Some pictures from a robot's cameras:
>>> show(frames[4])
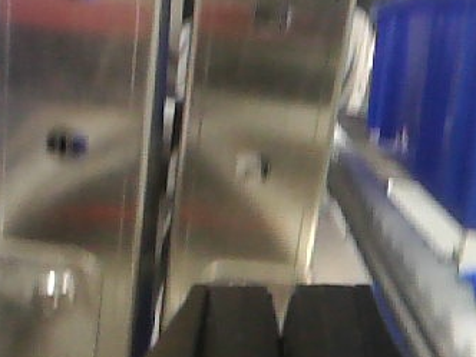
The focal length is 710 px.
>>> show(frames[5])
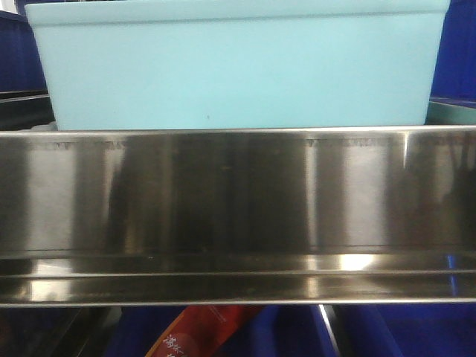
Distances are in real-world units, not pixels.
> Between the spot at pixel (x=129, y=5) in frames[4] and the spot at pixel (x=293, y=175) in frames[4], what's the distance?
My estimate is 106 mm.
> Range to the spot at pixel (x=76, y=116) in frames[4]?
Maybe 228 mm.
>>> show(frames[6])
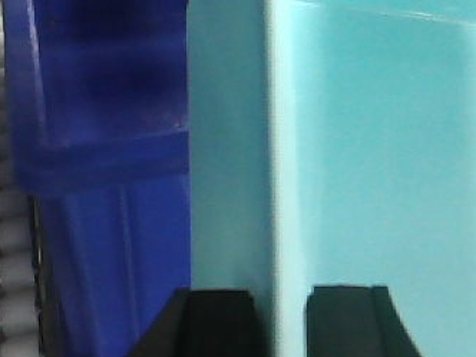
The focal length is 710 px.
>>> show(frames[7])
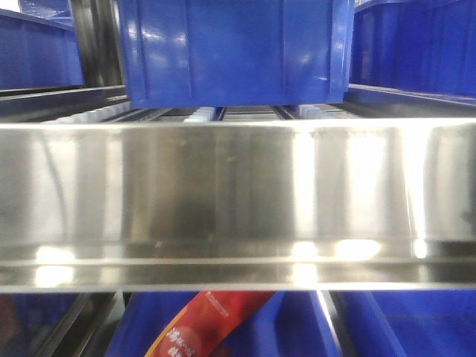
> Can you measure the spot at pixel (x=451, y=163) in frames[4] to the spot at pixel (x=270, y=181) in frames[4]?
I get 299 mm.
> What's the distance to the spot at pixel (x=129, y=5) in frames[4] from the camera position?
The spot at pixel (x=129, y=5) in frames[4] sits about 211 mm away.
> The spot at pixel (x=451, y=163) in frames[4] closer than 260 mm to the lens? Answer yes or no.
No.
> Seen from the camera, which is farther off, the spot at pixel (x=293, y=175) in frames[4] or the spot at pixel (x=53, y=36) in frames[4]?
I think the spot at pixel (x=293, y=175) in frames[4].
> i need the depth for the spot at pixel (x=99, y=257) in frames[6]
Roughly 371 mm from the viewpoint.
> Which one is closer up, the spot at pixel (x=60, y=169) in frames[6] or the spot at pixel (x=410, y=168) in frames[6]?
The spot at pixel (x=410, y=168) in frames[6] sits closer.
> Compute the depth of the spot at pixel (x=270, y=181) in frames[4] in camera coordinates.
It's roughly 275 mm from the lens.
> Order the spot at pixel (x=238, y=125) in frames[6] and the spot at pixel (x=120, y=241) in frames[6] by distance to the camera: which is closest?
Looks like the spot at pixel (x=238, y=125) in frames[6].
